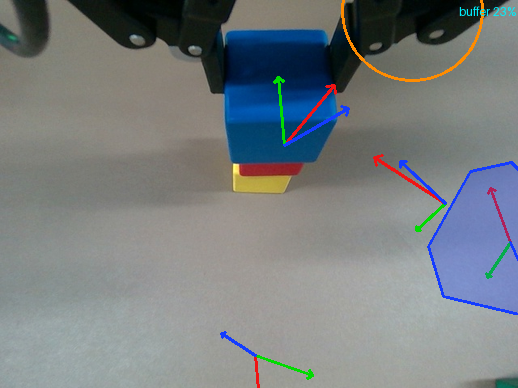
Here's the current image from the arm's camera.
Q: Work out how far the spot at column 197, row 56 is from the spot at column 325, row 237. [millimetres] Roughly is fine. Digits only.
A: 216
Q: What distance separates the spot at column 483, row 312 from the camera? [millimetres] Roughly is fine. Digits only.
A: 281
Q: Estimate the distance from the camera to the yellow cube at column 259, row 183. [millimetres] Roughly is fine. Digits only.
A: 282
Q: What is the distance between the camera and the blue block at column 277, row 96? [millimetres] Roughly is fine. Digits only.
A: 140
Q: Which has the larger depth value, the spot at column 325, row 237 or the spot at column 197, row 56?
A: spot at column 325, row 237
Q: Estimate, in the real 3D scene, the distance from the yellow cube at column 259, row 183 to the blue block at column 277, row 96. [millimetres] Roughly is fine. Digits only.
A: 146
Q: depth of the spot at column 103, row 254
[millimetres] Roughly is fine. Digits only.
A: 276
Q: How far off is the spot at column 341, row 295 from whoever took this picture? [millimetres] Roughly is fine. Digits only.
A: 278
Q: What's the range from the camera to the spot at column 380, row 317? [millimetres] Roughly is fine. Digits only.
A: 273
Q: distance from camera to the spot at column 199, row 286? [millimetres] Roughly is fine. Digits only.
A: 273
